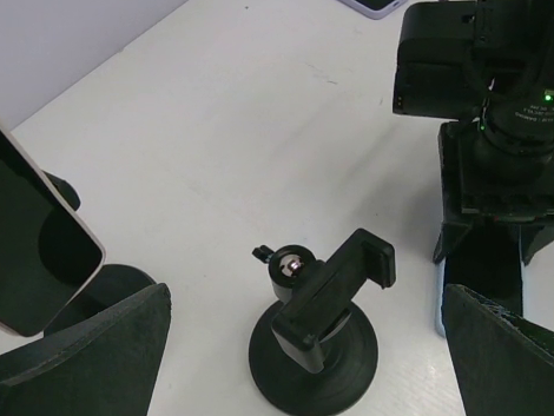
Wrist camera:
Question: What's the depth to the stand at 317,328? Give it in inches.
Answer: 9 in

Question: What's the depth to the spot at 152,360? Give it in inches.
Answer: 5 in

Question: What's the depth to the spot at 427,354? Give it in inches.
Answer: 15 in

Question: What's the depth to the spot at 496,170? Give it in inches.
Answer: 13 in

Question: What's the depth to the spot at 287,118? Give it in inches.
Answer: 22 in

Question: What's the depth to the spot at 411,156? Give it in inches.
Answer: 20 in

